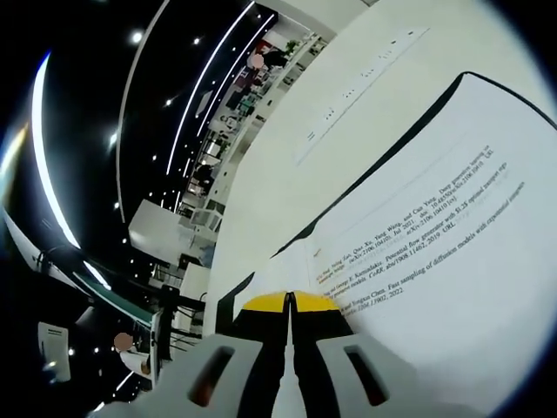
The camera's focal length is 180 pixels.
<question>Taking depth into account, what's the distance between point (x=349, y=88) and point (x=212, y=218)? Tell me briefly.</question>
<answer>I get 3.115 m.</answer>
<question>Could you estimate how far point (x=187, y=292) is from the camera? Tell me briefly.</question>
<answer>1.502 m from the camera.</answer>
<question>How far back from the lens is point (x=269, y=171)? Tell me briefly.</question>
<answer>Somewhere near 0.360 m.</answer>
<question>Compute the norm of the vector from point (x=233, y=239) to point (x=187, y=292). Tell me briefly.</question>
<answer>I get 1.568 m.</answer>
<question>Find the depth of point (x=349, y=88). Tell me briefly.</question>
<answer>Roughly 0.203 m from the viewpoint.</answer>
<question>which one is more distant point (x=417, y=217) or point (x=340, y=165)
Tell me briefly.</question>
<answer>That would be point (x=340, y=165).</answer>
